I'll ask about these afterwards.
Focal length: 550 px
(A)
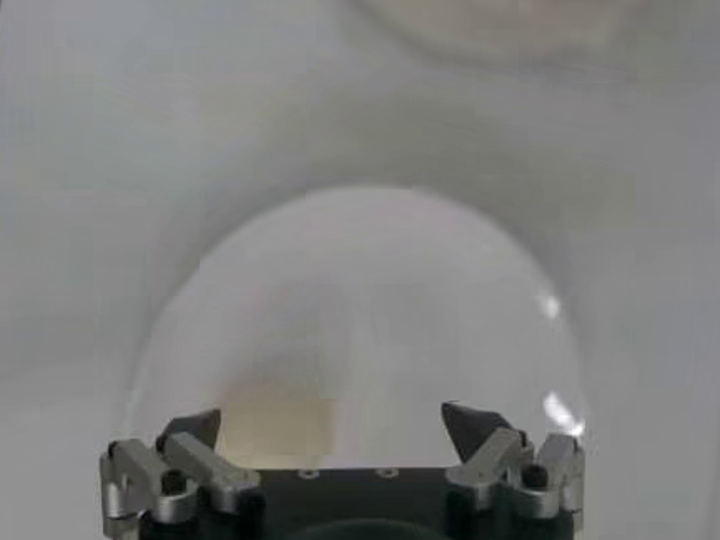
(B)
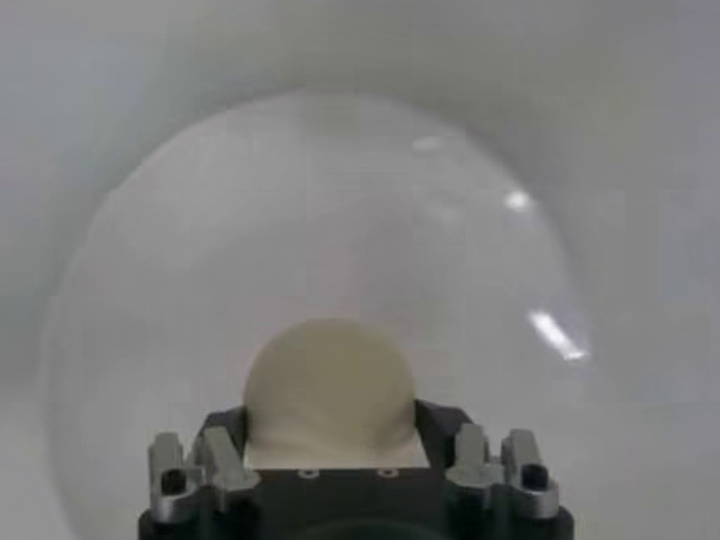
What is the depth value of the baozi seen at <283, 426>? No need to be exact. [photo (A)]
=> 356 mm
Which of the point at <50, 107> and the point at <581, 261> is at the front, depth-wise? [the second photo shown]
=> the point at <50, 107>
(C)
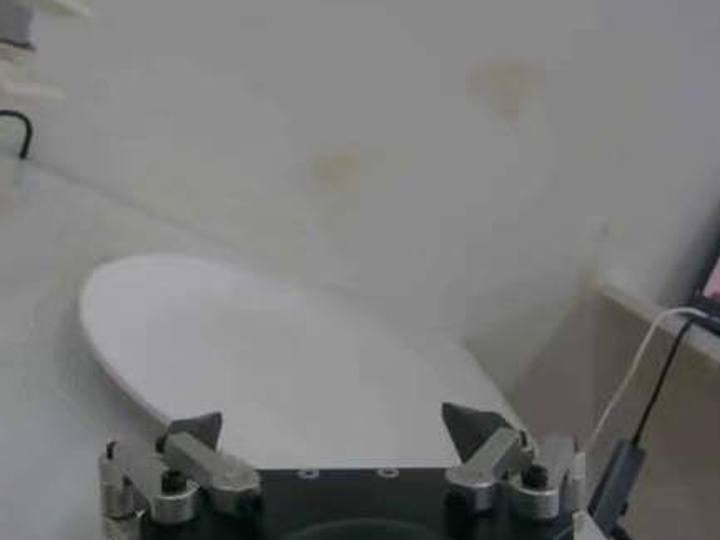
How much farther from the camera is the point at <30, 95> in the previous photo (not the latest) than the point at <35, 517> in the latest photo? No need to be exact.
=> 65 mm
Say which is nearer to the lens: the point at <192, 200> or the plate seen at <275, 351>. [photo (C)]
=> the plate seen at <275, 351>
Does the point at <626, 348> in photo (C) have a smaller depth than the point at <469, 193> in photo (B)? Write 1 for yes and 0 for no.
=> 0
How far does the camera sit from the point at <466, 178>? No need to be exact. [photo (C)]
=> 713 mm
